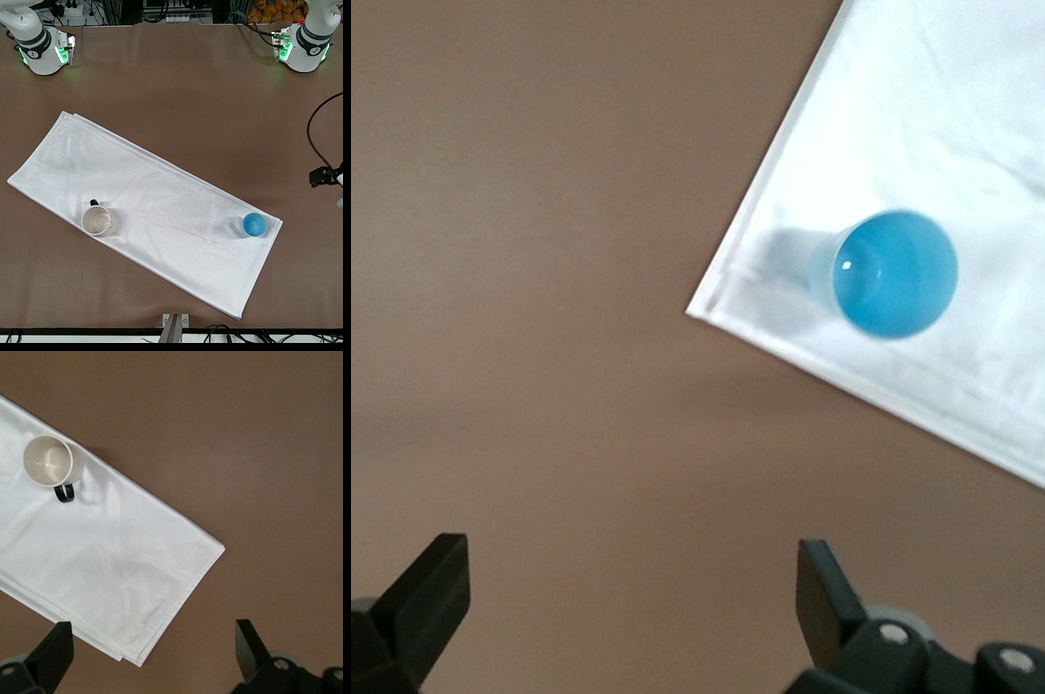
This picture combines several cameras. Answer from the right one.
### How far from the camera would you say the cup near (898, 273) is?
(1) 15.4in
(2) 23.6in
1

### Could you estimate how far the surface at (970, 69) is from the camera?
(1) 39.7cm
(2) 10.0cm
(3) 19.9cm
1

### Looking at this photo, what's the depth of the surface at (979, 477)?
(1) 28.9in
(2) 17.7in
2

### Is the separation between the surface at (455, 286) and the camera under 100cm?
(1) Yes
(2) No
1

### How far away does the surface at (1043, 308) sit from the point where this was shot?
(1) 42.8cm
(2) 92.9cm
1

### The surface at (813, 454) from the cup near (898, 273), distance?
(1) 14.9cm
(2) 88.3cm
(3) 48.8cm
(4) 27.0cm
1

